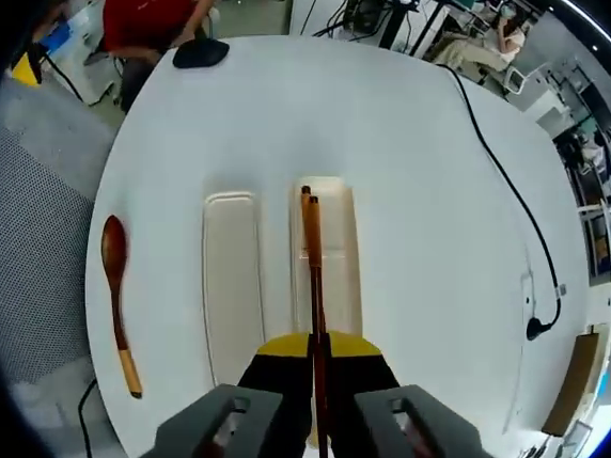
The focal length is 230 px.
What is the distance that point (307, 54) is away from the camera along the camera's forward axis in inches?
11.06

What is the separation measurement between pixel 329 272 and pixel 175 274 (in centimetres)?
13.7

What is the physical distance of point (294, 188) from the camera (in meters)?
0.210

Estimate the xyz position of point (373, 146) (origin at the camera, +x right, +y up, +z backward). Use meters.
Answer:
(0.076, 0.093, -0.236)

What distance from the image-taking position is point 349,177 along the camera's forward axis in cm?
22.0

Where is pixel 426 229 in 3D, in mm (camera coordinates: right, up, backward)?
(127, 0, -214)

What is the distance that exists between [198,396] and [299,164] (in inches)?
9.66

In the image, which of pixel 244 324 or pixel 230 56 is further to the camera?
pixel 230 56

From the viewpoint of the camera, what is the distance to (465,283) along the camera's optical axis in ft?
0.662

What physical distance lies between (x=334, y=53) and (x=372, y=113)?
154 millimetres

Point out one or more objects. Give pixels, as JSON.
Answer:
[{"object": "slender dark wooden chopstick", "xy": [315, 272]}, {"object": "glossy brown spoon", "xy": [115, 293]}]

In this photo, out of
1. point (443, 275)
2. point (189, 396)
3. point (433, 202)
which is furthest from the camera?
point (433, 202)

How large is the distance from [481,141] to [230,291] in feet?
1.382

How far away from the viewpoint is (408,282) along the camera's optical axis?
19.6 cm

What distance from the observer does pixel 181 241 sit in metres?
0.185

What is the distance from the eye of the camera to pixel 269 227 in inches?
7.76

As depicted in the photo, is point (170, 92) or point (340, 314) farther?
point (170, 92)

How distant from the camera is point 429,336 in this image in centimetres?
18.2
